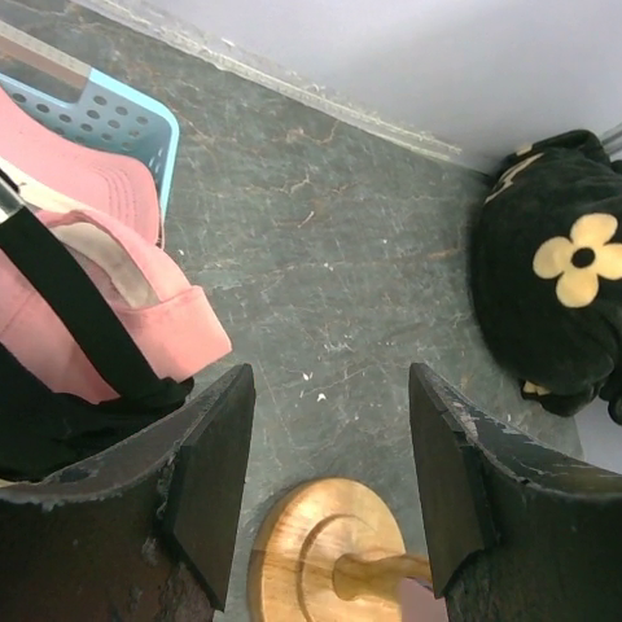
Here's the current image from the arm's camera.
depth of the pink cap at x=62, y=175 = 32.4 cm
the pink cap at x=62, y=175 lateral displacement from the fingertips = 17.3 cm to the left
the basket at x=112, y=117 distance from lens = 36.1 cm
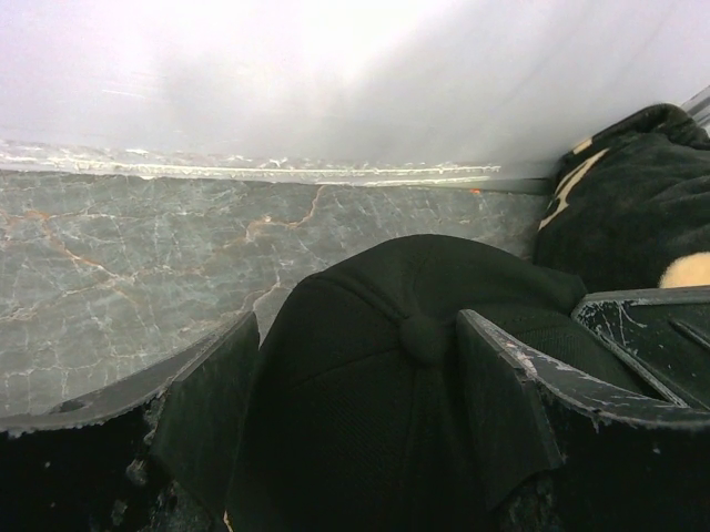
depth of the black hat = 11.8 cm
